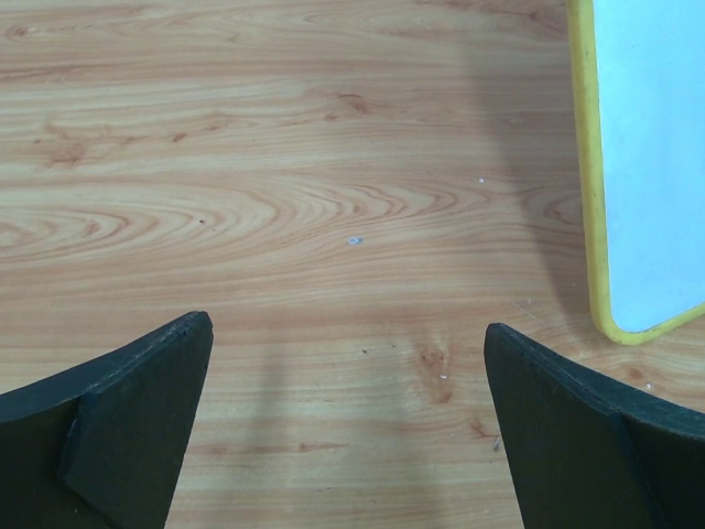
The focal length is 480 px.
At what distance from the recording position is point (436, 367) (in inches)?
8.55

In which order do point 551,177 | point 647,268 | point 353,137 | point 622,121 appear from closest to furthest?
point 622,121 → point 647,268 → point 551,177 → point 353,137

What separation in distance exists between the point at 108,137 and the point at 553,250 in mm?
272

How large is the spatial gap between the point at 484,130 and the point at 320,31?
0.145 metres

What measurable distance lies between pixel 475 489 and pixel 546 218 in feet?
0.472

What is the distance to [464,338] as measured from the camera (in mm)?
224

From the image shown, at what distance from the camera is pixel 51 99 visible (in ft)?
1.033

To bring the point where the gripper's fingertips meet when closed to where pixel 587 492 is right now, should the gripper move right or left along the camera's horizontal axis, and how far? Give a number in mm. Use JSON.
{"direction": "right", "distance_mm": 43}

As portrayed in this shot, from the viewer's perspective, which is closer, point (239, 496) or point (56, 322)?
point (239, 496)

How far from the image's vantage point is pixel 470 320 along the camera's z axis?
8.98 inches

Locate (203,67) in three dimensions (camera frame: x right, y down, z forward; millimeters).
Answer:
(-103, -135, 327)

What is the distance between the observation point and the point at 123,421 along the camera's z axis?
9.1 centimetres

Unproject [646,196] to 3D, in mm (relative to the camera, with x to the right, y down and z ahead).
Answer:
(105, -24, 170)

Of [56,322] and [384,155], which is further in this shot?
[384,155]

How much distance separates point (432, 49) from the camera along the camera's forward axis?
330 mm

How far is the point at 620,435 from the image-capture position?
7.4 centimetres

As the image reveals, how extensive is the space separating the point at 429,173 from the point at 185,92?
17.2cm

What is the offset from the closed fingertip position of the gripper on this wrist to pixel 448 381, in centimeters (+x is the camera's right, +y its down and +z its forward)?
(4.5, 3.3, 6.4)

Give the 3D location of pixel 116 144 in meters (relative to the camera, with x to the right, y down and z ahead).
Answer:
(-0.147, -0.074, 0.293)

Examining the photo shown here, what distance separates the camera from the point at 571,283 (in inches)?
9.30

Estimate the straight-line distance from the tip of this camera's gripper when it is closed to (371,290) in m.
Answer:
0.090

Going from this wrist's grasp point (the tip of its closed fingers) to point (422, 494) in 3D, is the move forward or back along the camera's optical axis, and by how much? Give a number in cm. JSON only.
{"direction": "forward", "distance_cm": 4.2}

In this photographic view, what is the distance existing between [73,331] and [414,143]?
211 millimetres

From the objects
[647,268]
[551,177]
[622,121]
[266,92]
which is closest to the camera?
[622,121]

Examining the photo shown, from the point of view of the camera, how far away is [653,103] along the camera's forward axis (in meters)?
0.156

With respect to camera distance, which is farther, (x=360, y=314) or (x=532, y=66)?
(x=532, y=66)

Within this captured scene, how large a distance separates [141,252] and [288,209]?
0.267 ft
